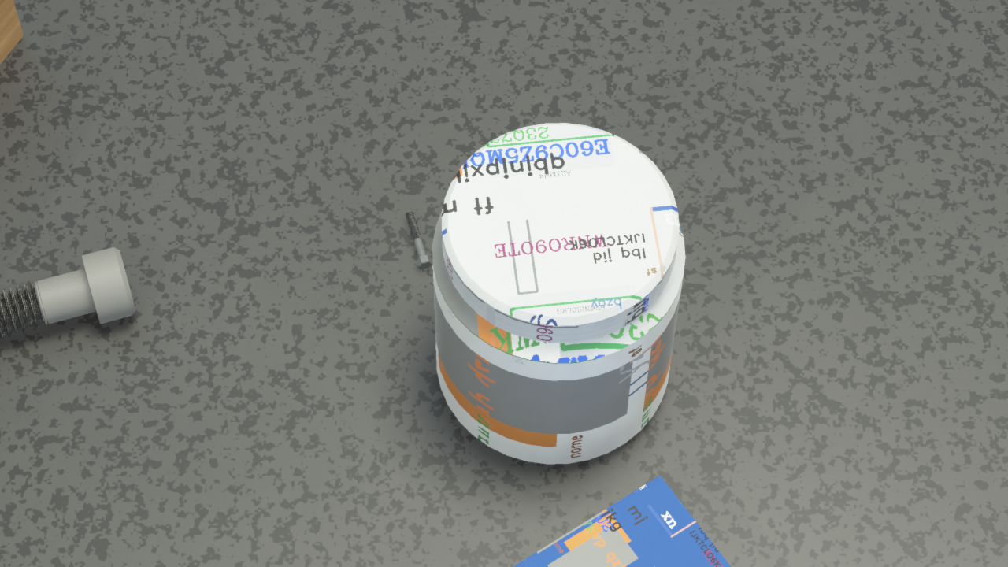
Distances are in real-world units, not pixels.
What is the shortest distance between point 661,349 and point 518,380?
0.163 feet

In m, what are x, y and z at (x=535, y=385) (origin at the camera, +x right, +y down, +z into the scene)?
(0.010, 0.032, 0.746)

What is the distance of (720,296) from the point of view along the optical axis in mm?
835

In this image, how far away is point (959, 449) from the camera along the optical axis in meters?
0.806

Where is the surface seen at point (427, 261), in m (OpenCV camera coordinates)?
(-0.027, -0.008, 0.836)

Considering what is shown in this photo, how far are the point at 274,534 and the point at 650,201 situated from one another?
6.80 inches

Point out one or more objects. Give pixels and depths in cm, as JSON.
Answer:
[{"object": "bolt", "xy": [418, 242], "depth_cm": 84.1}]

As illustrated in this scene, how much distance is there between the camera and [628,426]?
31.05 inches

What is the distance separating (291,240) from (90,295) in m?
0.077

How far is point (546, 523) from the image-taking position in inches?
31.13

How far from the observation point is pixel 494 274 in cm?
72.4

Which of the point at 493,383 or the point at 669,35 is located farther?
the point at 669,35

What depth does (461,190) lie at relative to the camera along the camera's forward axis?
29.11 inches

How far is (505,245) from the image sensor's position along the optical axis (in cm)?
73.0

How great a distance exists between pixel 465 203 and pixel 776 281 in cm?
15.1

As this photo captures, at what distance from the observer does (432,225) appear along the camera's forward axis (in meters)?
0.849

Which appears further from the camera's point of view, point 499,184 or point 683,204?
point 683,204

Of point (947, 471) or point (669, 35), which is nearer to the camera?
point (947, 471)
